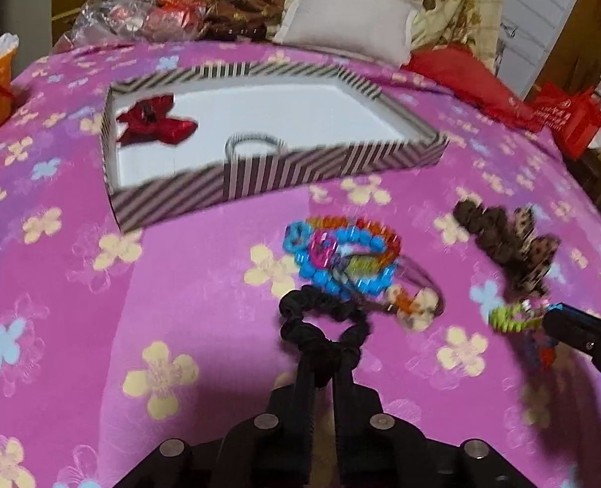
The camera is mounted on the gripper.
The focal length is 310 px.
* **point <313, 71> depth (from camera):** 40.2 centimetres
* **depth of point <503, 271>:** 23.1 centimetres
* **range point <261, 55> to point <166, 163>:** 40.3 centimetres
